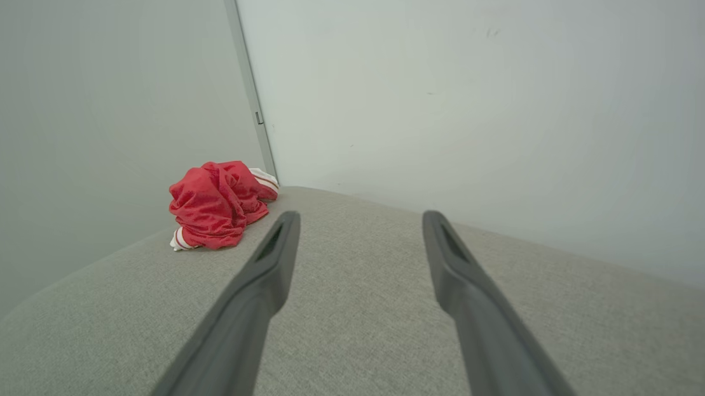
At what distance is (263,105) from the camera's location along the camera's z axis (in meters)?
0.90

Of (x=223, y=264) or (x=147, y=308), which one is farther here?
(x=223, y=264)

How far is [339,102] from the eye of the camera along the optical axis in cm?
71.1

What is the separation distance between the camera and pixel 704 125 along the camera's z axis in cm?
34.5

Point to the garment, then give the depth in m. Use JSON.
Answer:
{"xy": [218, 202], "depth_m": 0.430}

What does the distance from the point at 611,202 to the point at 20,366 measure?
73.9 cm

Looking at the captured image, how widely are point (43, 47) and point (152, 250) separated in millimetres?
463

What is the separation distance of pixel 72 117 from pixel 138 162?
5.78 inches

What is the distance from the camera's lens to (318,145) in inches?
31.84

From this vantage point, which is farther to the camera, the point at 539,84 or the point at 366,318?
the point at 539,84

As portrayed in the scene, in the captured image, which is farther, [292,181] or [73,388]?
[292,181]

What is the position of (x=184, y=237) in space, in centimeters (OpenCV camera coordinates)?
(-22.7, 5.3, 42.0)

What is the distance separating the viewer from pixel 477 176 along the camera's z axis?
1.829ft

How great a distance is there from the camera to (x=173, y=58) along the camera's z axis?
721 mm

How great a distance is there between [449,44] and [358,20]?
0.657ft

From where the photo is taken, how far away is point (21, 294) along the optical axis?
23.46 inches

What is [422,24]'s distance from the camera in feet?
1.73

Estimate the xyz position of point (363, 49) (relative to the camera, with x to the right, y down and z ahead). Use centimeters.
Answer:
(2.3, -29.5, 62.0)
